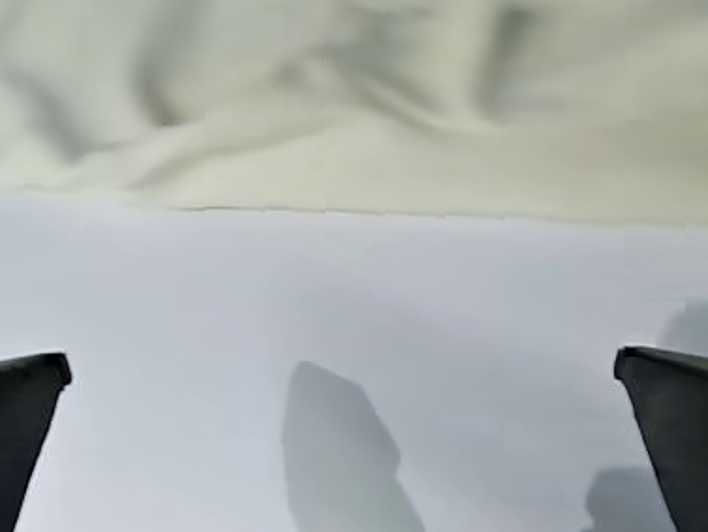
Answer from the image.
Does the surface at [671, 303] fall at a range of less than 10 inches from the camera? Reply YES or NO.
YES
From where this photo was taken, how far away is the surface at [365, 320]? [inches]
Approx. 6.7 inches
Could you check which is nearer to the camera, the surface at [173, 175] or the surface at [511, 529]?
The surface at [511, 529]
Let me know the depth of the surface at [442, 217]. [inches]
Approx. 7.1 inches
